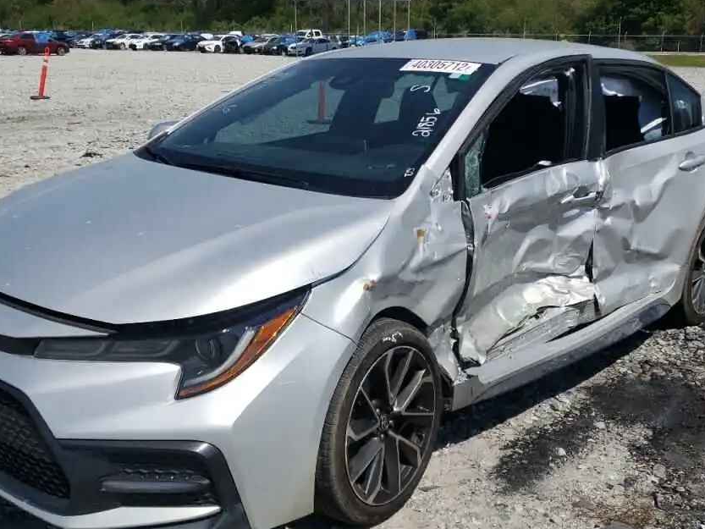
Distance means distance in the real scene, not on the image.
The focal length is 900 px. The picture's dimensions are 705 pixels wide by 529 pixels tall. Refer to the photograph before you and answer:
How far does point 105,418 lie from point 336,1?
6128 centimetres

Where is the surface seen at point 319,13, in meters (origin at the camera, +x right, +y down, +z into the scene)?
(-2.82, -21.35, 77.56)

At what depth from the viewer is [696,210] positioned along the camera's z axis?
5253mm

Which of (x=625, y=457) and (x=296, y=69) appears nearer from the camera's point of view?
(x=625, y=457)

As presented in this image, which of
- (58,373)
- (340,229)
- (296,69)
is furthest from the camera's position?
(296,69)

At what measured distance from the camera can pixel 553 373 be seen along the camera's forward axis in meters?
4.73

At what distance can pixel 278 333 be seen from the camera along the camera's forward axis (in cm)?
285

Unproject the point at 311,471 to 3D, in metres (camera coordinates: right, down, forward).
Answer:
(-0.14, 0.69, 2.94)

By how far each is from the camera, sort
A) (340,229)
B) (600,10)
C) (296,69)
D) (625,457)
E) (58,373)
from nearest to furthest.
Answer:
(58,373) → (340,229) → (625,457) → (296,69) → (600,10)

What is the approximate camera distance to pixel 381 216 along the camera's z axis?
3.30 meters

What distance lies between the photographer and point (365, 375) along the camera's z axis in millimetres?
3078

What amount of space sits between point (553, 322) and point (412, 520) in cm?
129

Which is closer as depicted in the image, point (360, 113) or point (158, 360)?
point (158, 360)

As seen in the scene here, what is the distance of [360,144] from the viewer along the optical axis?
3905mm

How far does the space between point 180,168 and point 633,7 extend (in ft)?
204

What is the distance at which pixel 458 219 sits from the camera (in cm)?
358

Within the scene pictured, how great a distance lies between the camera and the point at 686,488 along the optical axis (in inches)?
147

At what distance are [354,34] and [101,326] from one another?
65.6 metres

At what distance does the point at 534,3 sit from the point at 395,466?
71446mm

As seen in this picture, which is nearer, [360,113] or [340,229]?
[340,229]

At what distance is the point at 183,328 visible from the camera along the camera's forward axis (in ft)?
9.05

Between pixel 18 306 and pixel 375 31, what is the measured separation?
61.2 metres

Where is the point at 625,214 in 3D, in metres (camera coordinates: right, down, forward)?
(1.40, -0.25, 4.62)
